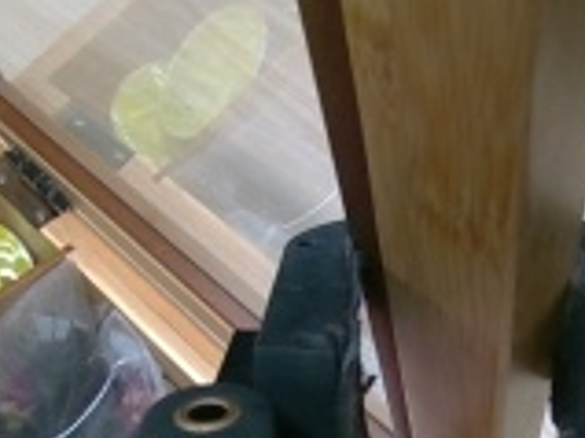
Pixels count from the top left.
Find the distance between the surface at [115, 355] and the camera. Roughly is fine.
Estimated at 23 centimetres.

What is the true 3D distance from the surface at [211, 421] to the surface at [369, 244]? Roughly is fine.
About 3 centimetres.

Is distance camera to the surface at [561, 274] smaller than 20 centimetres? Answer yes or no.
yes

